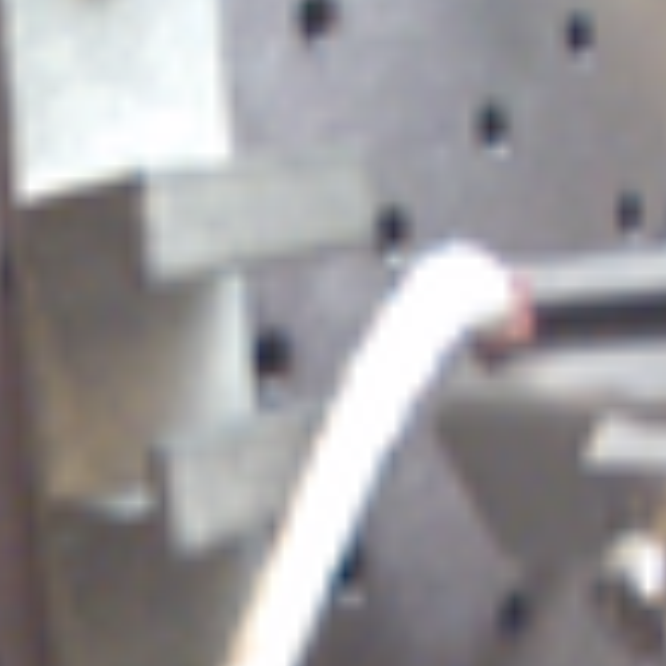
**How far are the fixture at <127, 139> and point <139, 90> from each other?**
0.5 centimetres

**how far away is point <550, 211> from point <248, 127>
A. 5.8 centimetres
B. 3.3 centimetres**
A.

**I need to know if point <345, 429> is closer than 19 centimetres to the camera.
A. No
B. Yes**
B.

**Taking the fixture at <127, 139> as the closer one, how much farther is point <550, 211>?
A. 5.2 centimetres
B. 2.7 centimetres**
A.

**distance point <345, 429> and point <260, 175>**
2.0 centimetres

